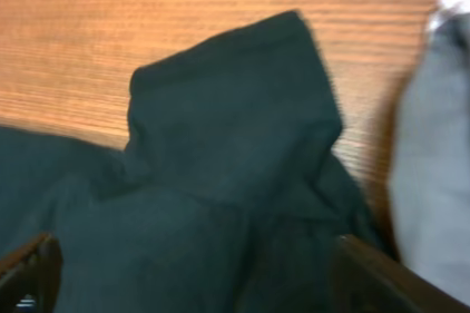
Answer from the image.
Operator: Does the black garment at (195, 218) lie closer than 3 inches to the tips of the claw?
Robot: No
